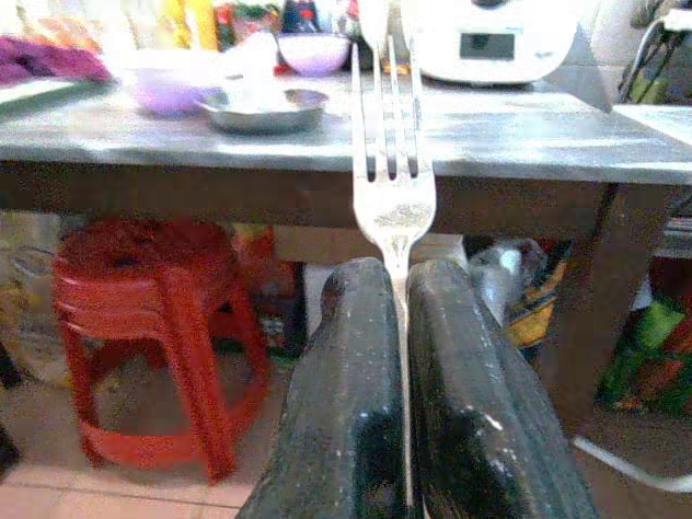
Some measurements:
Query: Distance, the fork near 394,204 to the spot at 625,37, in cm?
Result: around 113.9 centimeters
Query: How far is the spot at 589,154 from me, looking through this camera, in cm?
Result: around 44.6 centimeters
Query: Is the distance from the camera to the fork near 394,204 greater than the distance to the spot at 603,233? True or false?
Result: false
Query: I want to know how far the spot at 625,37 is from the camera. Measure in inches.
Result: around 38.1 inches
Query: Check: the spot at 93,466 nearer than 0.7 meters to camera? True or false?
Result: false
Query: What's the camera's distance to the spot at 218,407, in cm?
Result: around 83.6 centimeters
